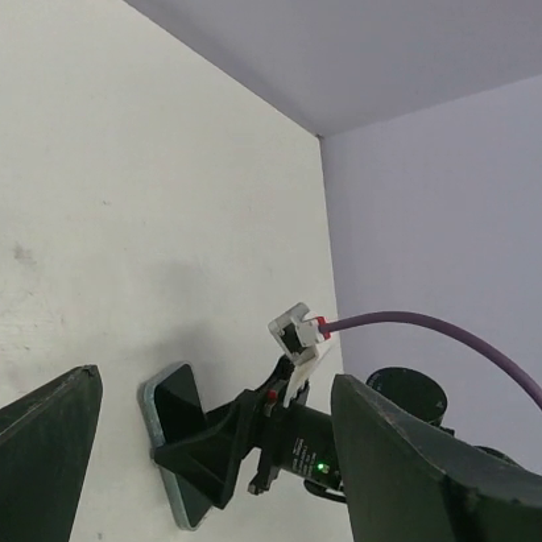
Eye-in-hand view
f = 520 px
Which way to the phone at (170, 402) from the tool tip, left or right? left
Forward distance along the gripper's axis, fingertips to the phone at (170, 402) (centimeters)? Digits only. 16
